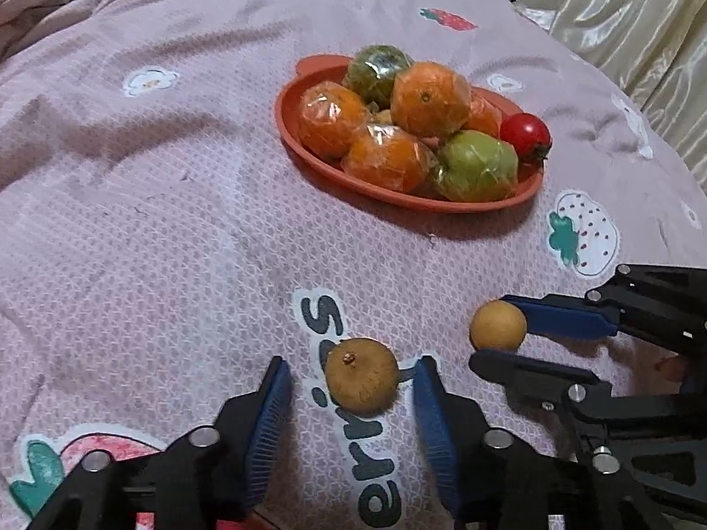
From the image, the width of the brown fruit at 362,383 is estimated at 2.6 centimeters.
As the crow flies, the orange plate at 289,135 to the red tomato at 527,135 is 12.7 centimeters.
Seen from the camera, the bedspread at 108,256 lies at a depth of 12.6 centimeters.
When the wrapped green fruit at 477,165 and the brown fruit at 362,383 are compared by distance to the camera, the closer is the brown fruit.
